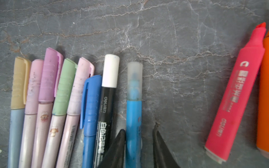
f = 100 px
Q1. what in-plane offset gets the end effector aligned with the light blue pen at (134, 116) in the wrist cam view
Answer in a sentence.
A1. In its own frame, the gripper should go toward the light blue pen at (134, 116) by 0.3 cm to the left and 2.1 cm up.

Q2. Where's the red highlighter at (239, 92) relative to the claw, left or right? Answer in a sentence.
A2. Relative to the gripper, the red highlighter at (239, 92) is on the right.

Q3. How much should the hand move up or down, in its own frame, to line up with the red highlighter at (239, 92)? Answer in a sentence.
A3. To bring the jaws onto the red highlighter at (239, 92) vertically in the wrist view, the gripper should travel 4.2 cm up.

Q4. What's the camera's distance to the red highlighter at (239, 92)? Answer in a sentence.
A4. In this image, the depth of the red highlighter at (239, 92) is roughly 8.1 cm.

